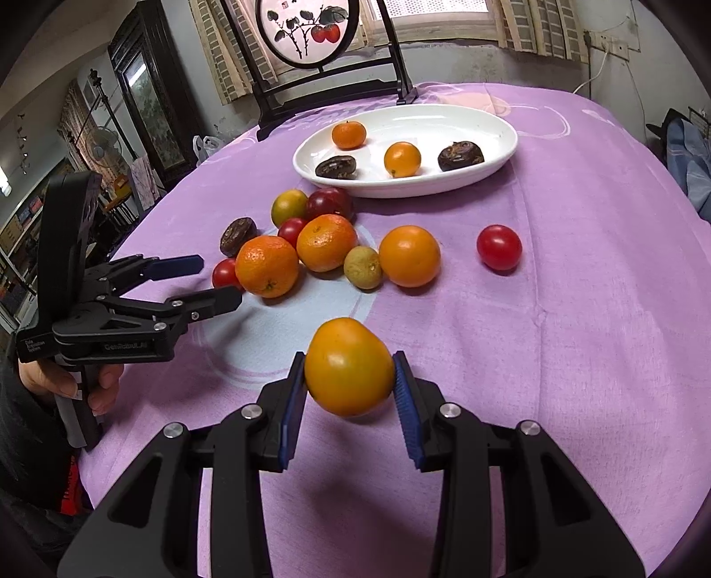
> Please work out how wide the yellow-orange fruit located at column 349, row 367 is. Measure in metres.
0.039 metres
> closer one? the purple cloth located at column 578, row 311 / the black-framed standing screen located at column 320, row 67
the purple cloth
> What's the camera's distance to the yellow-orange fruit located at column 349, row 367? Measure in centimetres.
9.8 centimetres
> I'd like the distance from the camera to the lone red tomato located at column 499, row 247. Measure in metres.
0.146 metres
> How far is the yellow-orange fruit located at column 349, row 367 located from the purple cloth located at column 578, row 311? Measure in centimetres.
13.4 centimetres
